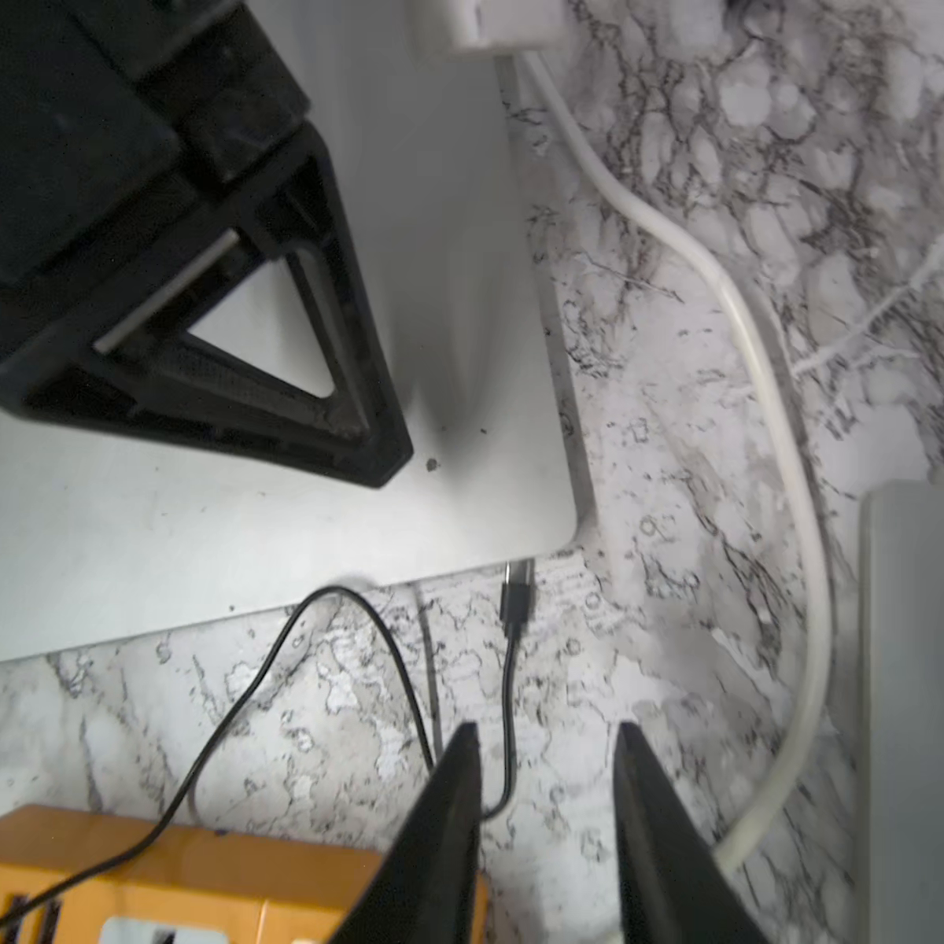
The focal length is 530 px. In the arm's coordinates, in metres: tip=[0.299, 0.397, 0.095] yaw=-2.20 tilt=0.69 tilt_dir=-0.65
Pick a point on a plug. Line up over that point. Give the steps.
Plug: pixel (517, 596)
Going straight down, the gripper lands at: (547, 683)
Error right in the image ≈ -0.011 m
Error up in the image ≈ 0.027 m
Image right, in the arm's axes = (cos(yaw), sin(yaw)) = (cos(-2.20), sin(-2.20)) = (-0.589, -0.808)
Image up, in the arm's axes = (-sin(yaw), cos(yaw)) = (0.808, -0.589)
Move = error right × image right + error up × image up = -0.011 × (-0.589, -0.808) + 0.027 × (0.808, -0.589) = (0.028, -0.007) m
Goal = tip + move = (0.299, 0.397) + (0.028, -0.007) = (0.327, 0.390) m
Distance to move = √(0.028² + (-0.007)²) = 0.029 m
Lined up to begin with (within 0.02 m)? 0.029 ≥ 0.02, so no
